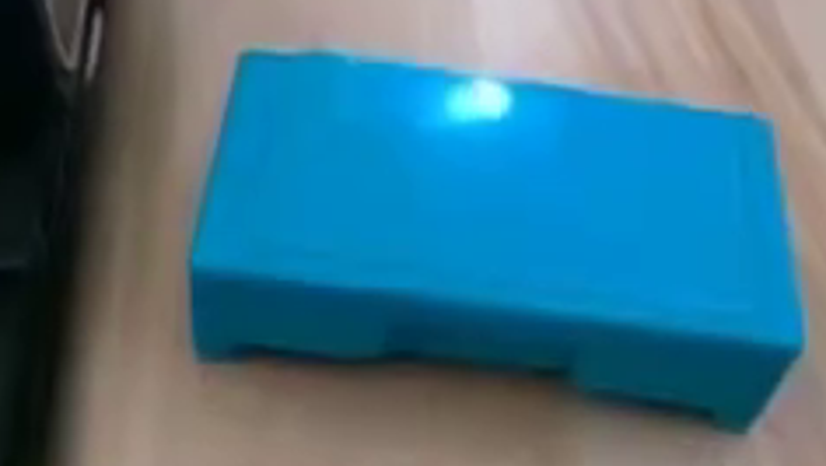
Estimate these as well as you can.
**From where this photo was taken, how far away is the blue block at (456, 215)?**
Looks like 119 mm.

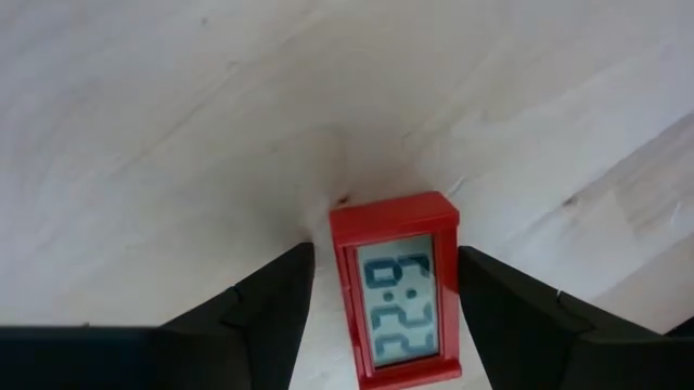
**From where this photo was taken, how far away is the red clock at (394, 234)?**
Looks like 92 mm.

